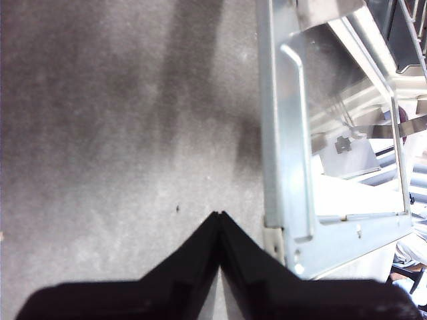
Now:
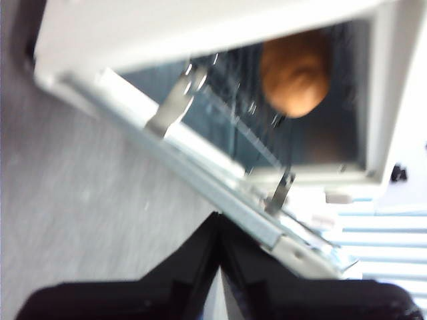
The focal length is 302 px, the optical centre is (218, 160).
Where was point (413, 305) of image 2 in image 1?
on the gripper
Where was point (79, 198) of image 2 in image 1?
[234, 55]
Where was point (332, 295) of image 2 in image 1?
on the gripper
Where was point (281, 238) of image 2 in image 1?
moved
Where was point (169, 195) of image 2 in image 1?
[309, 79]
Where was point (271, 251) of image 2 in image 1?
moved
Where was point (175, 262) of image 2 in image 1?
on the gripper
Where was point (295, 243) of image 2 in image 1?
moved
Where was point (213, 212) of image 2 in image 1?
on the gripper
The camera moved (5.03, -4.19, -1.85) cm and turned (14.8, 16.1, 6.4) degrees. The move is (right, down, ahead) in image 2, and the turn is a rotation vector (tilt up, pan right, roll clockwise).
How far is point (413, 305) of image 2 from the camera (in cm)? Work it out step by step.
In image 1: it moves with the camera, so can't triangulate
Depth by eye ≈ 5.2 cm
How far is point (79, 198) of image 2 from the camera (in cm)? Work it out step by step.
In image 1: (234, 55)
Lens distortion: small
With the camera's turn undone = (234, 55) rotated by (-14.8, -16.1, -6.4) degrees = (142, 139)
Disparity in x = 142 − 79 = 63 px
Pixels from centre = 142 − 218 = -76 px
Depth = (focal length × move right − pixels from centre × move ahead) / disparity = (302 × 5.03 − (-76) × (-1.85)) / 63 = (1519.06 − 140.6) / 63 = 1378.46 / 63 = 21.9 cm
